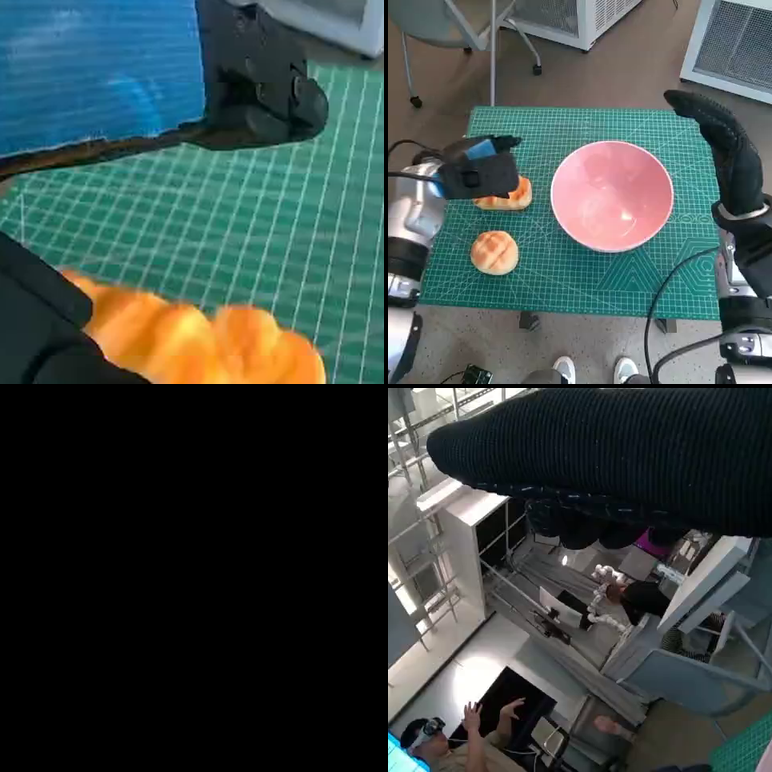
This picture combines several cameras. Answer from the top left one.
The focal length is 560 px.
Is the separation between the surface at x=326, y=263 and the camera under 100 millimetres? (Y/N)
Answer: N
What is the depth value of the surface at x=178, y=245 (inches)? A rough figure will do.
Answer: ~10 inches
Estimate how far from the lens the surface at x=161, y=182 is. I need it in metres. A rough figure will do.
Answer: ~0.28 metres
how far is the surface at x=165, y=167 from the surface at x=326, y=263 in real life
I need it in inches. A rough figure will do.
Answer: ~4 inches
